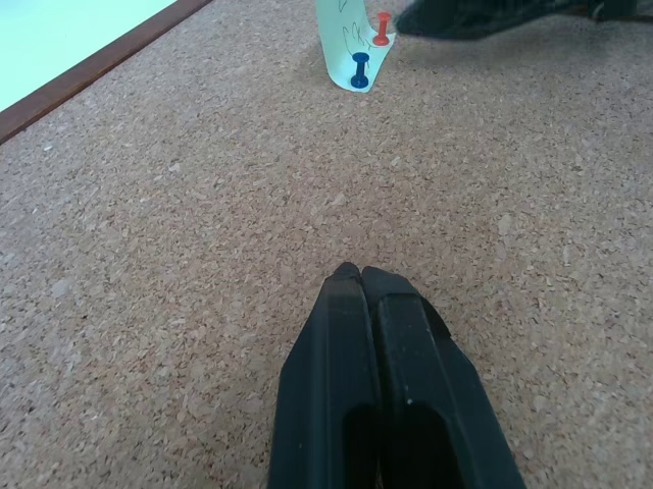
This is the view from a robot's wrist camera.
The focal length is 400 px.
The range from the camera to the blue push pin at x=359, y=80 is 16.4 cm.
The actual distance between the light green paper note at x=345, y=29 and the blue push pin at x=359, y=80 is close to 2.6 cm.
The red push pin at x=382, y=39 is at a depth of 18.2 cm.
